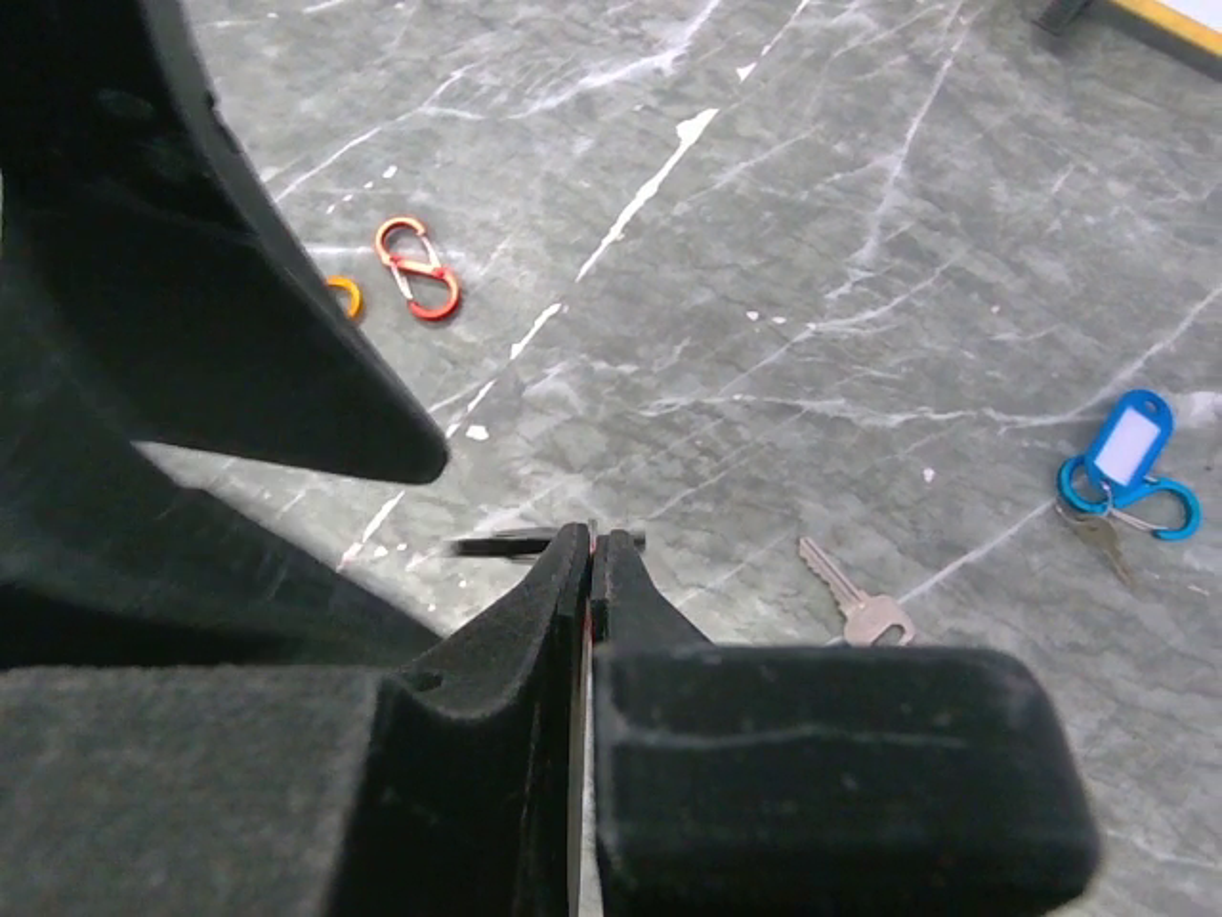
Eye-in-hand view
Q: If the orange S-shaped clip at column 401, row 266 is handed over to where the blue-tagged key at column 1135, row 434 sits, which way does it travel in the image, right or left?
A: Right
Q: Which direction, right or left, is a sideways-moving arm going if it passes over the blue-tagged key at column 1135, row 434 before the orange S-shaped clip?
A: Left
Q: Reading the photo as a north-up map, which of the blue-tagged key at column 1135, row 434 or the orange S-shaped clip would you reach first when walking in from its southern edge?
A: The blue-tagged key
